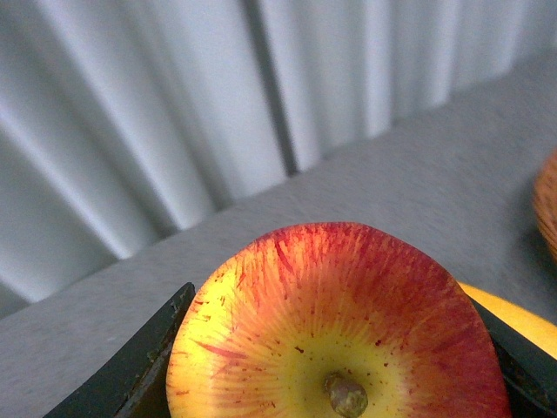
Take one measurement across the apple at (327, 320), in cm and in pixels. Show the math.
Physical size ≈ 5.8 cm
Edge pixels: (184, 320), (481, 320)
Size in the image = 481 - 184 = 297 px
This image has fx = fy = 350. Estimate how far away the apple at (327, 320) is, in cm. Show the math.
Distance = focal length × physical size / size in the image = 350 × 5.8 / 297 = 6.8 cm
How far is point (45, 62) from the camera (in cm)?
30.6
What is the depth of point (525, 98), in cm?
45.2
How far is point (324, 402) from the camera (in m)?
0.064
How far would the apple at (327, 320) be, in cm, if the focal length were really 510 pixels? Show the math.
Distance = focal length × physical size / size in the image = 510 × 5.8 / 297 = 10.0 cm
